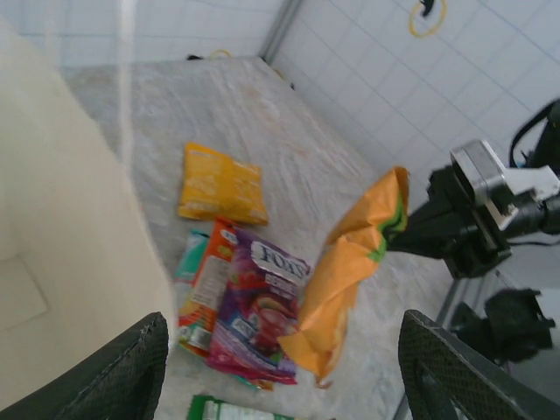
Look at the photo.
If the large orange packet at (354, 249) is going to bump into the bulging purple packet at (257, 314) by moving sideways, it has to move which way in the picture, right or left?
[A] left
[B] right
[A]
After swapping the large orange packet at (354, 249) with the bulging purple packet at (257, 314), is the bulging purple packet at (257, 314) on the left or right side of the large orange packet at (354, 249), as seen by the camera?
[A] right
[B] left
[A]
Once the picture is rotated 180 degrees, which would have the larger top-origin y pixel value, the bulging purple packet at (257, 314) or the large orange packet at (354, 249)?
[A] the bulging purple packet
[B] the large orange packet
[B]
